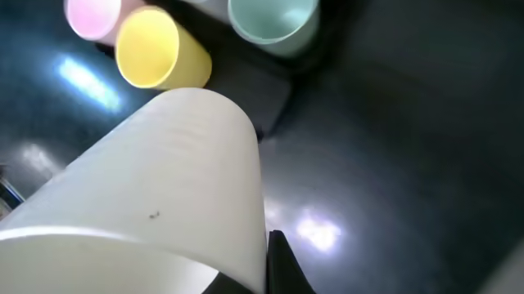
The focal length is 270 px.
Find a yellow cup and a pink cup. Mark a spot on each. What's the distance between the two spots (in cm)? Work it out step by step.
Yellow cup: at (162, 58), depth: about 29.0 cm
Pink cup: at (95, 16), depth: about 27.9 cm
Gap in the image plane: about 7.8 cm
Depth gap = 29.0 - 27.9 = 1.1 cm
Total distance = sqrt(gap in the image plane^2 + depth gap^2) = sqrt(7.8^2 + 1.1^2) = 7.9 cm
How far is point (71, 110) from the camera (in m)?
0.399
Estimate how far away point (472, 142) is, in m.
0.254
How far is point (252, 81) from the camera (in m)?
0.317
